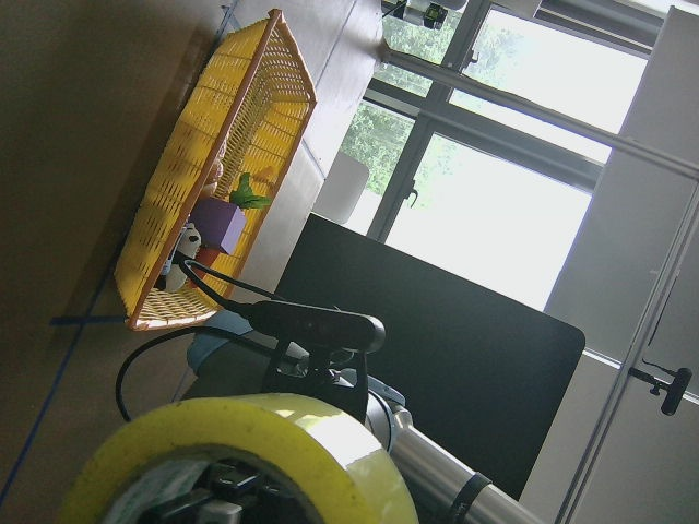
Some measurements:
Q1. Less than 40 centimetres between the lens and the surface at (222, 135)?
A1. no

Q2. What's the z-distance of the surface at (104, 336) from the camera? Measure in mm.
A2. 643 millimetres

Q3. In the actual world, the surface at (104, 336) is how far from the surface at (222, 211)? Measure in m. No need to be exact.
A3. 0.22 metres

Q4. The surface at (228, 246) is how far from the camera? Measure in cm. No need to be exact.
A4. 73 centimetres

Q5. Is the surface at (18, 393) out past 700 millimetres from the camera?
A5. no

